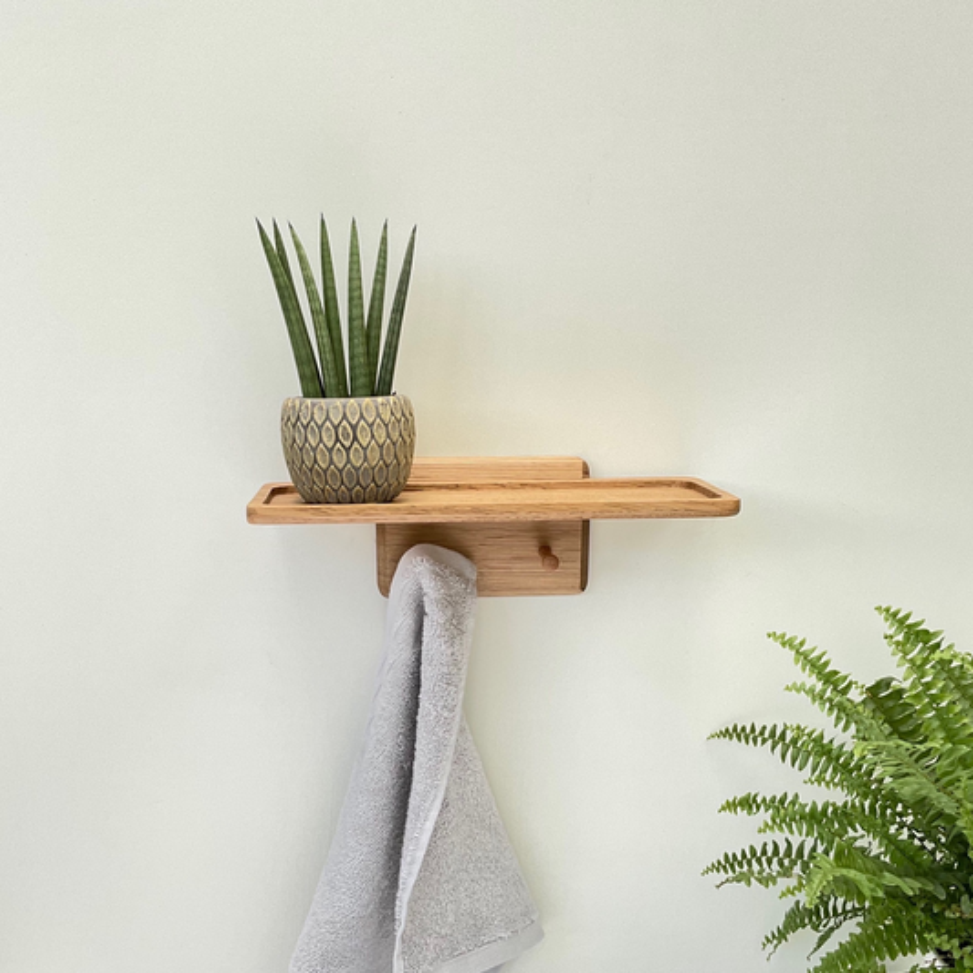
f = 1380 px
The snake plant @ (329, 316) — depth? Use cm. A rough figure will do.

112 centimetres

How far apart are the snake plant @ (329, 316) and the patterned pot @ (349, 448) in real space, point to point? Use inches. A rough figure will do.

5 inches

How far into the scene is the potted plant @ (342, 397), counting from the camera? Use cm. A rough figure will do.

112 centimetres

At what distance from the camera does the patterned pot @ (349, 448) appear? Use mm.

1086 millimetres

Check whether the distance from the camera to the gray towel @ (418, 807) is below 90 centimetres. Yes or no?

No

